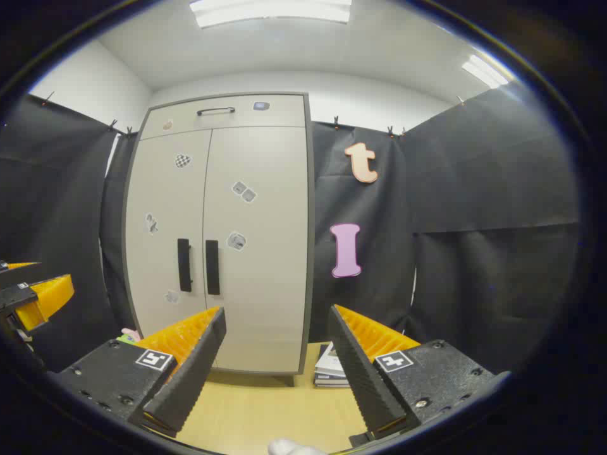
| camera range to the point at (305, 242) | 477 millimeters |
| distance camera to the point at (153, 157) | 432 millimeters |
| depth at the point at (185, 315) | 432 millimeters |
